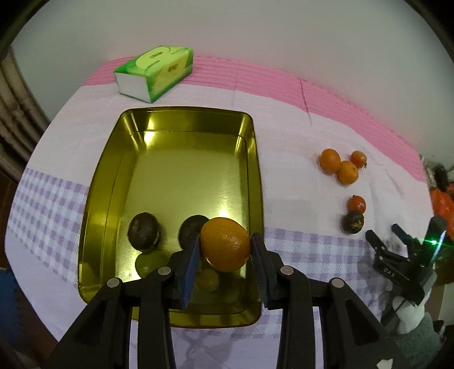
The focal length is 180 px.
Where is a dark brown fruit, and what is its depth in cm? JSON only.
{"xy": [144, 231], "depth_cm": 15.3}
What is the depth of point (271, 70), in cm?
34.7
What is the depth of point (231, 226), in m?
0.115
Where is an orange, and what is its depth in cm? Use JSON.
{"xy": [224, 241], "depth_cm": 10.7}
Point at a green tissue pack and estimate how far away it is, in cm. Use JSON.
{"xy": [153, 72], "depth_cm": 21.4}
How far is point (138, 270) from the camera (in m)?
0.139
